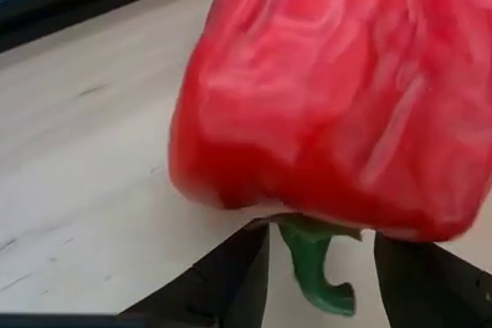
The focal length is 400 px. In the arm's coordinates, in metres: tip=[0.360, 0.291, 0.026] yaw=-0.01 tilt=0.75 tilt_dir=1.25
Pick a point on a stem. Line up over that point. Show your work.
Stem: at (313, 298)
Going straight down, the gripper lands at: (324, 241)
Offset right in the image ~ 0.003 m
Offset up in the image ~ -0.014 m
Image right, in the arm's axes = (cos(yaw), sin(yaw)) = (cos(-0.01), sin(-0.01)) = (1.000, -0.010)
Image up, in the arm's axes = (-sin(yaw), cos(yaw)) = (0.010, 1.000)
Move = offset right * image right + offset up * image up = 0.003 * (1.000, -0.010) + (-0.014) * (0.010, 1.000) = (0.003, -0.014) m
New position = tip + move = (0.360, 0.291) + (0.003, -0.014) = (0.363, 0.277) m
Distance to move = sqrt(0.003**2 + (-0.014)**2) = 0.014 m
Lined up to begin with (within 0.02 m)? 0.014 < 0.02, so yes
